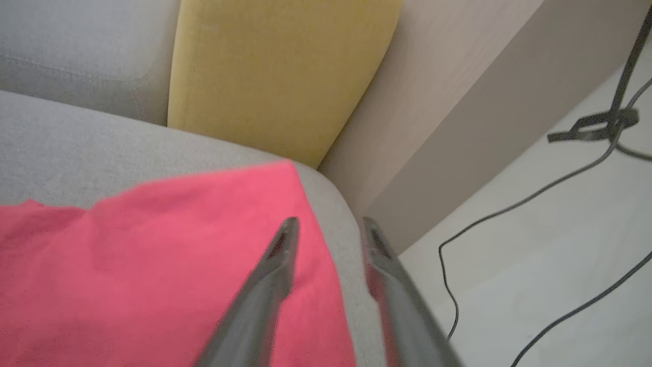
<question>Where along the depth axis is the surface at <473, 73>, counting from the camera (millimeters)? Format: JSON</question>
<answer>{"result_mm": 302}</answer>
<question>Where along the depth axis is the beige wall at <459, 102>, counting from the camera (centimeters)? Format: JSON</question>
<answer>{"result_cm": 33.2}</answer>
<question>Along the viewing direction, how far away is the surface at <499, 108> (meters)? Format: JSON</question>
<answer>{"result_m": 0.364}</answer>
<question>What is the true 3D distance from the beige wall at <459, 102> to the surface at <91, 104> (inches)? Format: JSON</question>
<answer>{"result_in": 21.3}</answer>
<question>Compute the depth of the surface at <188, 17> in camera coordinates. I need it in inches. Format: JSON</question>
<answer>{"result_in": 12.1}</answer>
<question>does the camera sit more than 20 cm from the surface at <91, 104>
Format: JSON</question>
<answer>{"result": true}</answer>
